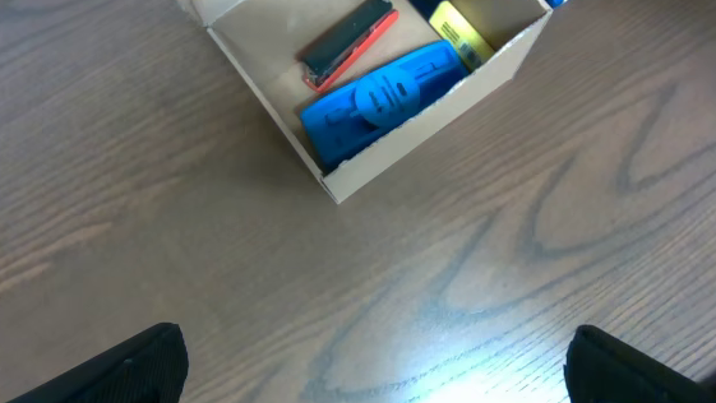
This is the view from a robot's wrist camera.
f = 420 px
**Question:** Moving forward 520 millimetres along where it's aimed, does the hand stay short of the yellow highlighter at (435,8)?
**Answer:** no

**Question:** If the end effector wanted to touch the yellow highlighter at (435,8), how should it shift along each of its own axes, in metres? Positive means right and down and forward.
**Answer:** [+0.056, -0.065, +0.329]

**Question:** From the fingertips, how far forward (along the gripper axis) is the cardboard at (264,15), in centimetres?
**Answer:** 26.4

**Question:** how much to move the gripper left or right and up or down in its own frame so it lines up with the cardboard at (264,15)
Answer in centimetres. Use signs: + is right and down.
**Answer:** [-7.9, -6.1]

